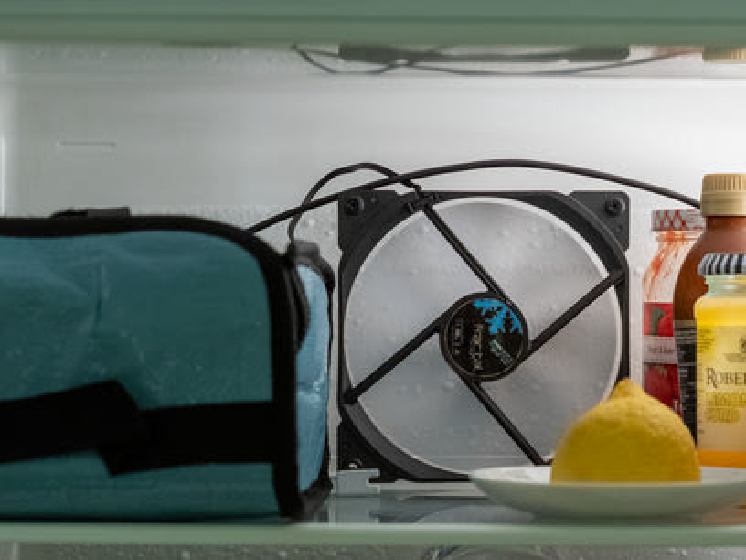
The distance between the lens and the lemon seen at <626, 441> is 81.5cm.
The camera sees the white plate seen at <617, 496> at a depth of 79.2cm.
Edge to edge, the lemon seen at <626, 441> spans 6.1cm.
